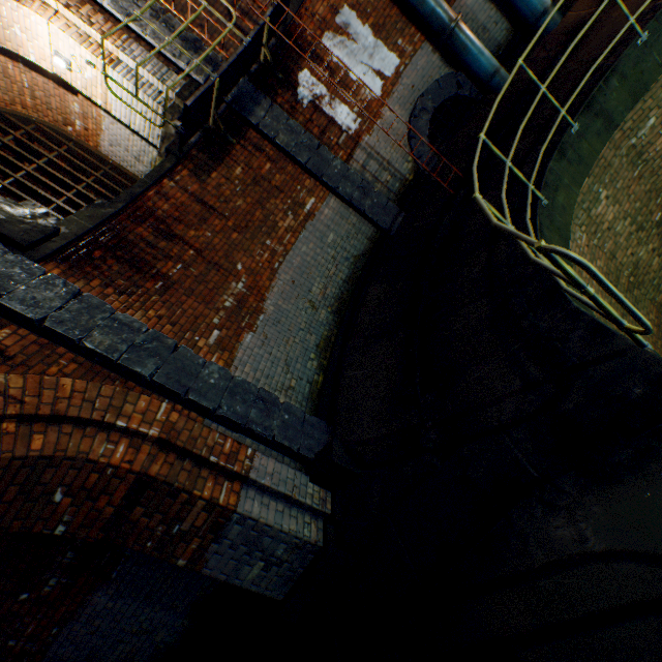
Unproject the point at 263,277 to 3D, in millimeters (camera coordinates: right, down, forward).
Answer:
(-1215, -956, 5938)

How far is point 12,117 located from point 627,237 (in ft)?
41.8

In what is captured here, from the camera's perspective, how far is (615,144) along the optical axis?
5457 millimetres

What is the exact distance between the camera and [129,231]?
193 inches

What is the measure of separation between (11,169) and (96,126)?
3.12 metres

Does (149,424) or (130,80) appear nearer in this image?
(149,424)

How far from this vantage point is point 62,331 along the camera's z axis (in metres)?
3.34

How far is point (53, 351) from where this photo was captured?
3.35 m

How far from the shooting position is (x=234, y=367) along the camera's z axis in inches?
184

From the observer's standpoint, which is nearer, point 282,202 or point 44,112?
point 282,202

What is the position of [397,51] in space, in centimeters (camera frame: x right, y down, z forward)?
(147, -618, 731)

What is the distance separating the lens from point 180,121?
6035 millimetres

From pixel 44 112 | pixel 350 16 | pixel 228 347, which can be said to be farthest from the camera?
pixel 44 112

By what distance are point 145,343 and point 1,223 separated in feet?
6.62

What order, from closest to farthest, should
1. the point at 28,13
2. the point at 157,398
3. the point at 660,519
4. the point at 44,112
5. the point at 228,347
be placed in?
the point at 660,519
the point at 157,398
the point at 228,347
the point at 28,13
the point at 44,112

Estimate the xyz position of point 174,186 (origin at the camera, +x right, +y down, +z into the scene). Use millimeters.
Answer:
(-2693, -2479, 5688)

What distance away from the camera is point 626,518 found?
2.24 metres

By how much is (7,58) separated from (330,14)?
21.2 feet

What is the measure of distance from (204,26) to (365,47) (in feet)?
10.9

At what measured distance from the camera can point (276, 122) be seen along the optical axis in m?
6.69

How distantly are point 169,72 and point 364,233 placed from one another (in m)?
4.71

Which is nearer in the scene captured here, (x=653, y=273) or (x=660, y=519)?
(x=660, y=519)

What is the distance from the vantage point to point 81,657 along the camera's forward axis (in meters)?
4.39
